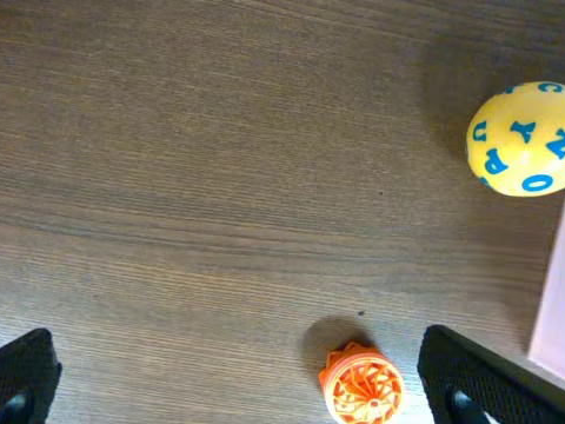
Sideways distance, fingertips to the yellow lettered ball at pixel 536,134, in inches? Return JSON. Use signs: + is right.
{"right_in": 6.1}

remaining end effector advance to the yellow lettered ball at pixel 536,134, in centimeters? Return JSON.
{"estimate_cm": 12.8}

